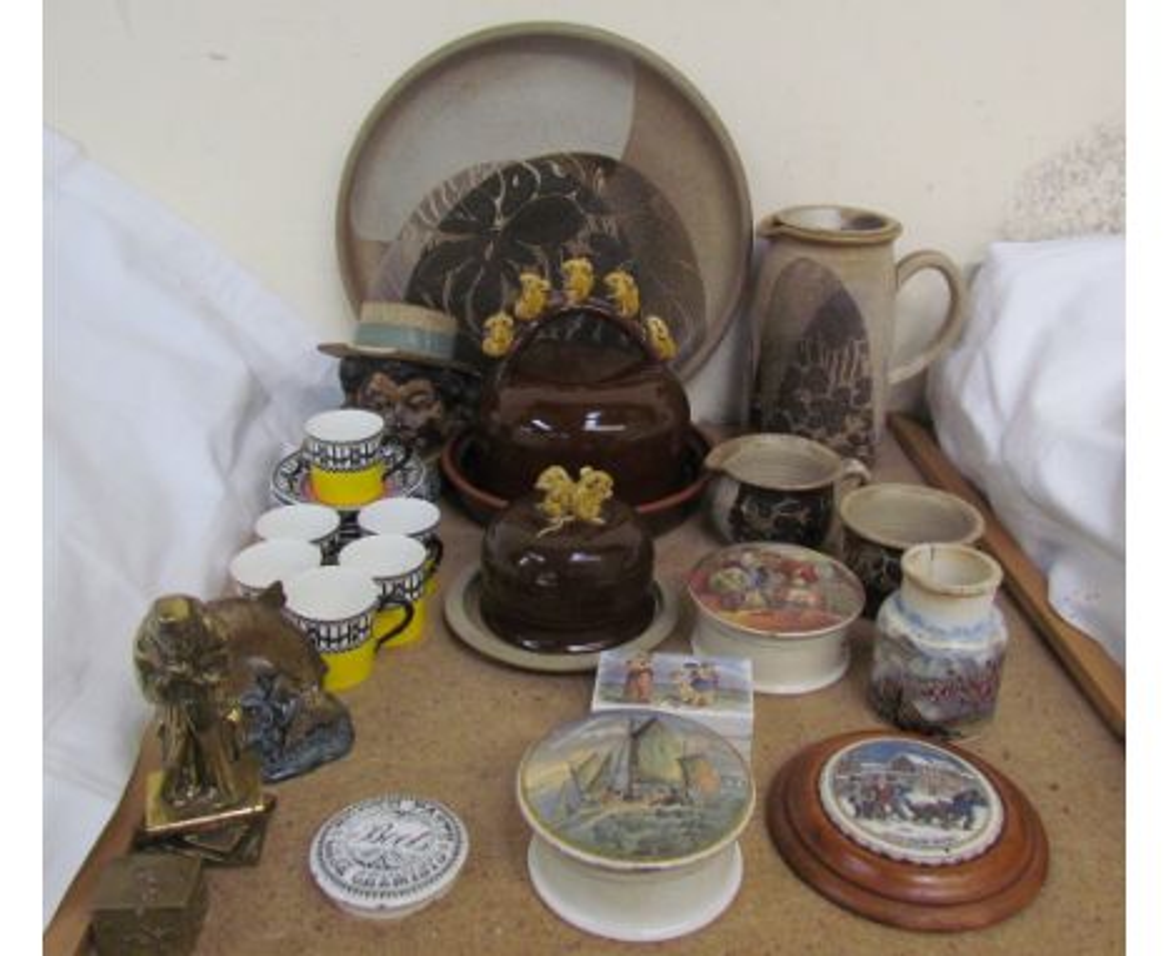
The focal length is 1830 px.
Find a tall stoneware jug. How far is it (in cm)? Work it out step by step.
Pixel: (836, 324)
Endpoints: (821, 441), (849, 208)
Size in pixels = sqrt((849 - 821)^2 + (441 - 208)^2) = 235 px
Physical size ≈ 20.9 cm
Distance from the camera = focal length * physical size / size in pixels = 1830 * 20.9 / 235 = 162.8 cm
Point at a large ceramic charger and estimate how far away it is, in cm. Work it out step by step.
Pixel: (544, 183)
Endpoints: (349, 168), (744, 198)
Size in pixels = sqrt((744 - 349)^2 + (198 - 168)^2) = 396 px
Physical size ≈ 36.3 cm
Distance from the camera = focal length * physical size / size in pixels = 1830 * 36.3 / 396 = 167.8 cm
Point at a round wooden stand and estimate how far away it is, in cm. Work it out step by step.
Pixel: (894, 877)
Endpoints: (766, 817), (1039, 889)
Size in pixels = sqrt((1039 - 766)^2 + (889 - 817)^2) = 282 px
Physical size ≈ 18.6 cm
Distance from the camera = focal length * physical size / size in pixels = 1830 * 18.6 / 282 = 120.7 cm
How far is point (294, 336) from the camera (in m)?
1.731
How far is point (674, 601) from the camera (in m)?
1.486
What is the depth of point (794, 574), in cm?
144.7
